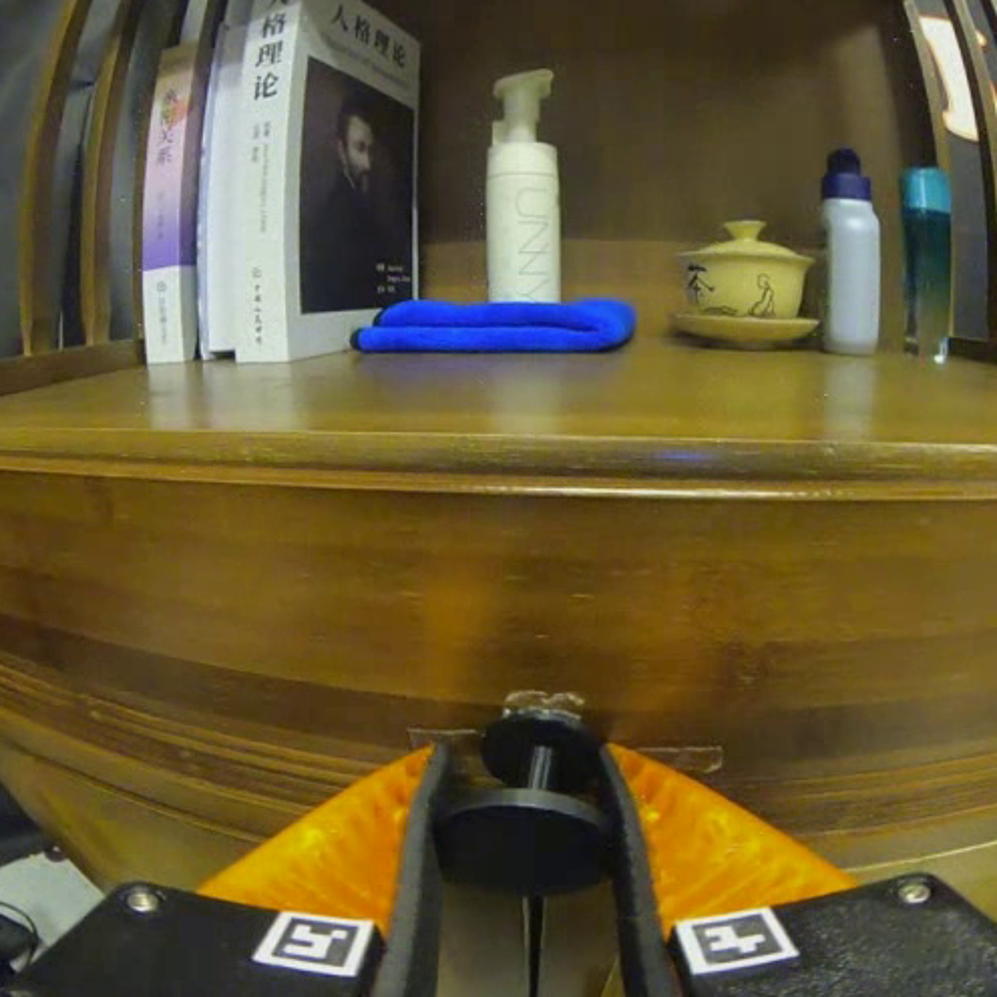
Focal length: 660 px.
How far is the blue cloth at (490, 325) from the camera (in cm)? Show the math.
Real span ≈ 14.2 cm
Endpoints: (366, 325), (634, 325)
Span in pixels = 634 - 366 = 268 px
Distance from the camera = focal length × real span / span in pixels = 660 × 14.2 / 268 = 35.0 cm
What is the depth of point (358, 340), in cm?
34.0
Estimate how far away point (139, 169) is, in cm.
31.1
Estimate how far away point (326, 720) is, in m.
0.14
